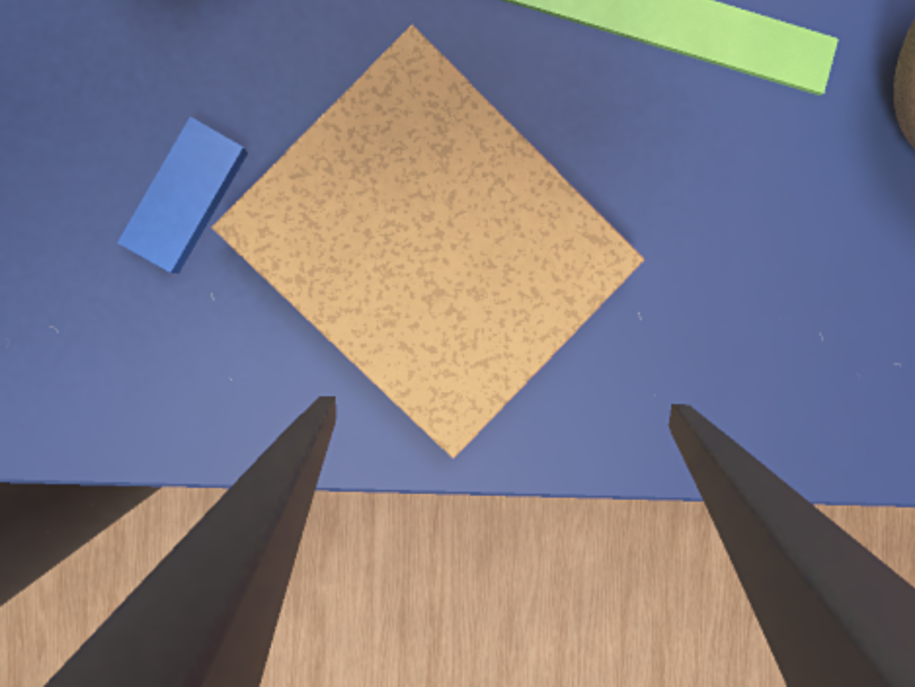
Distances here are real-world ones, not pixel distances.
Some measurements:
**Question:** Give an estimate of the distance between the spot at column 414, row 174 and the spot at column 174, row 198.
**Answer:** ~10.4 centimetres

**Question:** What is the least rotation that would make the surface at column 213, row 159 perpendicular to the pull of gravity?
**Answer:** ~0°

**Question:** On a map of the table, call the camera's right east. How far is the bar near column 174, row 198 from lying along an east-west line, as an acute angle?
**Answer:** ~60°

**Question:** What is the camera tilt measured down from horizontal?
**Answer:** ~85°

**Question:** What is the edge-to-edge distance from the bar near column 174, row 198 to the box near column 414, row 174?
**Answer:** ~1.0 centimetres

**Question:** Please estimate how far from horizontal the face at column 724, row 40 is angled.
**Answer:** ~0°

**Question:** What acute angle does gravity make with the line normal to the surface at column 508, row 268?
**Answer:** ~0°

